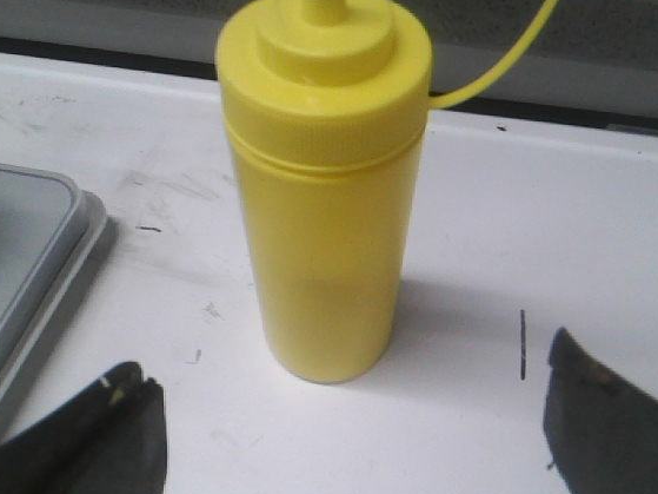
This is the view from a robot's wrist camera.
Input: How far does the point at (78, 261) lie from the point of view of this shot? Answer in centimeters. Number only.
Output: 29.1
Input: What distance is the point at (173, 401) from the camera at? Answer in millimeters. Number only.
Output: 269
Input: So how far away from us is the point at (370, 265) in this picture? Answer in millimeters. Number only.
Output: 192
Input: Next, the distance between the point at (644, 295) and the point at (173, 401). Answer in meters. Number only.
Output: 0.243
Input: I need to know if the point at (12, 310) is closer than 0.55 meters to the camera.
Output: yes
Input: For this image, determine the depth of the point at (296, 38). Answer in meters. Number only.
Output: 0.147
